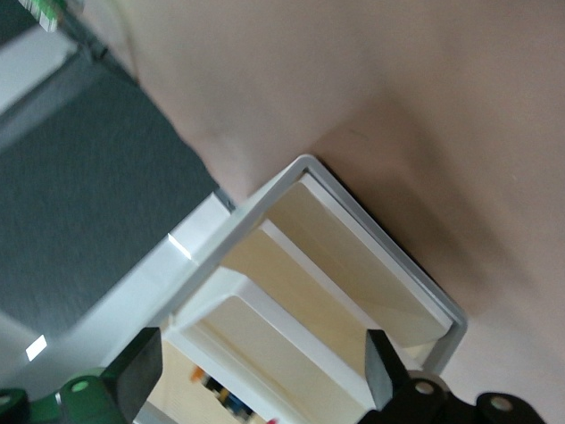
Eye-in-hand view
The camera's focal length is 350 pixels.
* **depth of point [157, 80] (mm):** 551
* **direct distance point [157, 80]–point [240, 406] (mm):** 481
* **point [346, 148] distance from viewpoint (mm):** 319
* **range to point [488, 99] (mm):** 186
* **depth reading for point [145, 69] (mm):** 549
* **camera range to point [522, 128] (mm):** 184
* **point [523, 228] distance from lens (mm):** 235
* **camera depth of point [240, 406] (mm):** 336
